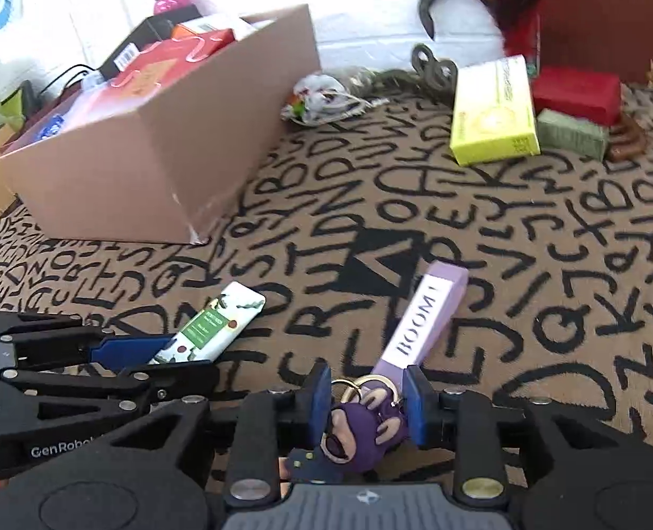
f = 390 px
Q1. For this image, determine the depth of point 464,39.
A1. 44.1 cm

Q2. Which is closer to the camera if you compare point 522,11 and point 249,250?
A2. point 249,250

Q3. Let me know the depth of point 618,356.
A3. 15.1 cm

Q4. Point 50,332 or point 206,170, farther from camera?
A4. point 206,170

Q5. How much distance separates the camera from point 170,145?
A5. 24.4 cm

